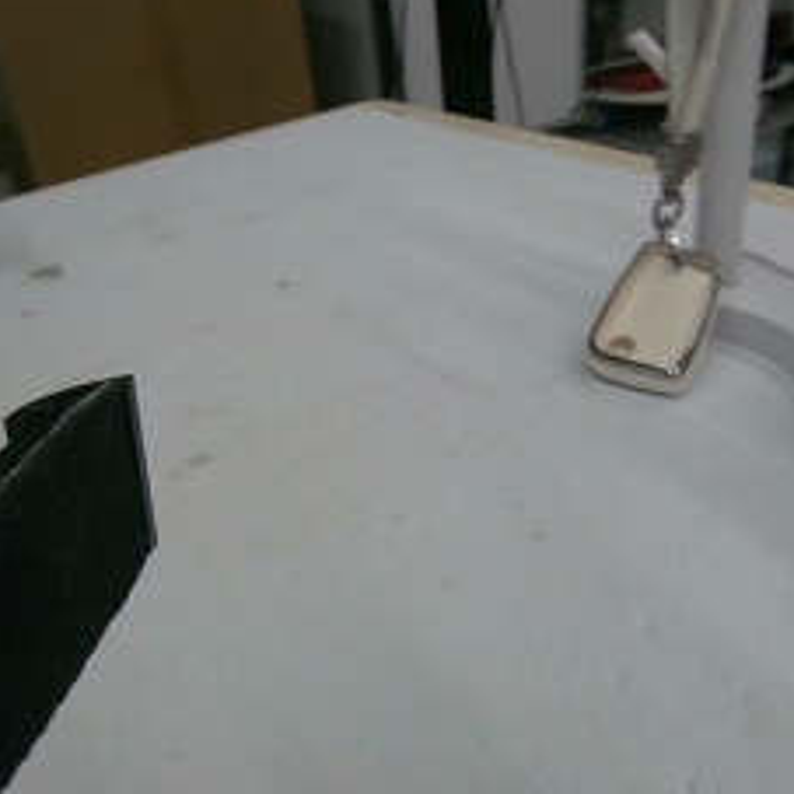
the tag span across ... 41 mm
